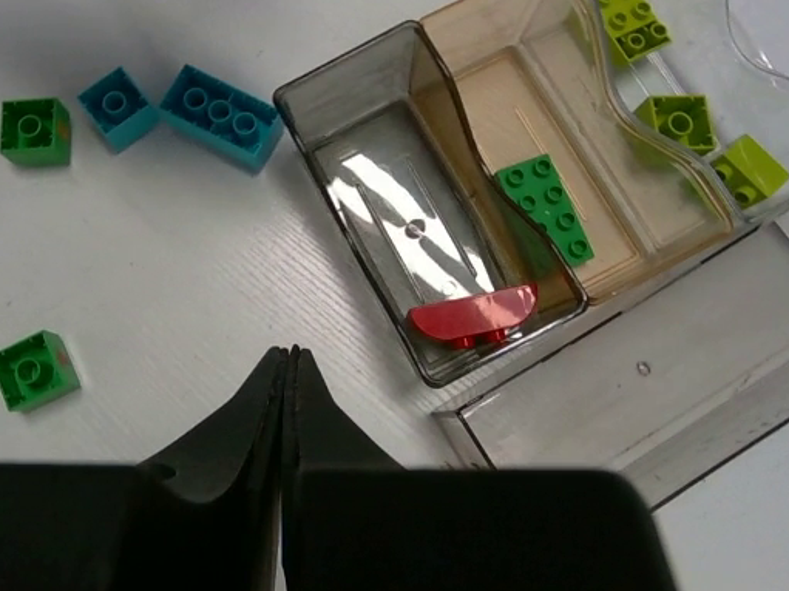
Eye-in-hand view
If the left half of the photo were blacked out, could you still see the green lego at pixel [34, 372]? no
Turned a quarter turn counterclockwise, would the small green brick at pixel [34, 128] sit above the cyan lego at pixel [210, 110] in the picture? no
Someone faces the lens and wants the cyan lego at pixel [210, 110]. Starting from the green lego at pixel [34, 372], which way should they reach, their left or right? left
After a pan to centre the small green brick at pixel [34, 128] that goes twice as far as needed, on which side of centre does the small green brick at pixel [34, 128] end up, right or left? right
